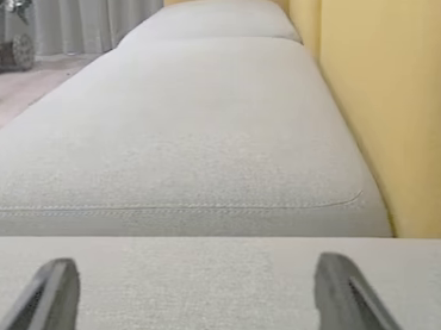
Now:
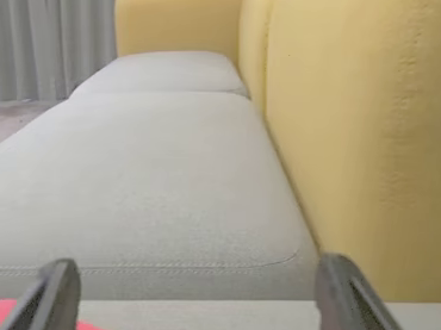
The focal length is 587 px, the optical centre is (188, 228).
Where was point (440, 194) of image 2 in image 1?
out of view
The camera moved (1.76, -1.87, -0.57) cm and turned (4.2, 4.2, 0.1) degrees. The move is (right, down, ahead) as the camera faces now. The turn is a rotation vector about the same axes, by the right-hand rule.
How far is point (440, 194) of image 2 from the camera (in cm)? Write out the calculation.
Same point in image 1: out of view, so can't triangulate
Depth ≈ 53.0 cm
